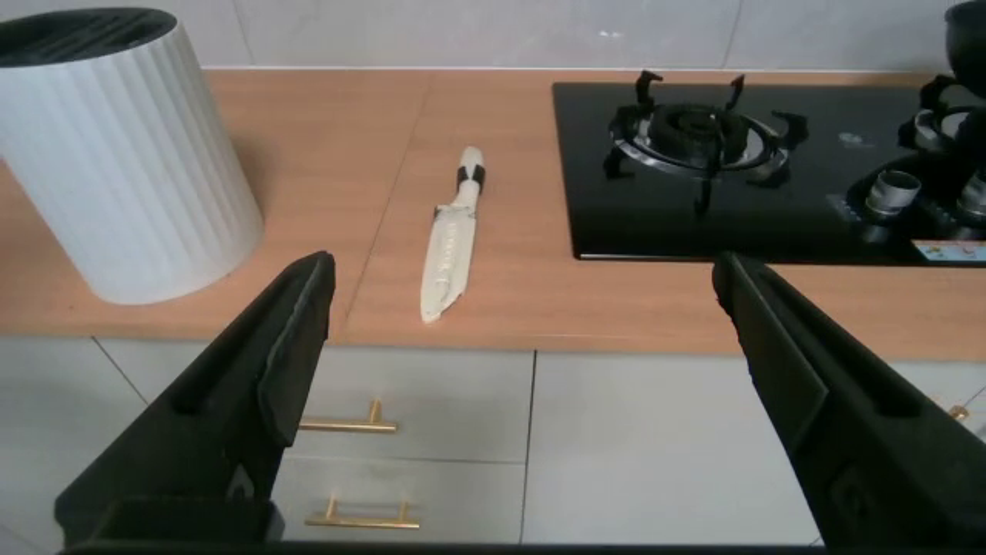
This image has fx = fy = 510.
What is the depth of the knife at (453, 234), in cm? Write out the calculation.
Physical span ~ 4.4 cm
Edges: (430, 231), (473, 238)
Span in the image = sqrt((473 - 430)**2 + (238 - 231)**2) = 44 px
Distance from the camera = focal length * physical span / span in the image = 510 * 4.4 / 44 = 51.0 cm
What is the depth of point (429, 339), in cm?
42.3
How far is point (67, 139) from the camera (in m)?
0.330
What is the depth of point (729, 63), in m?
0.827
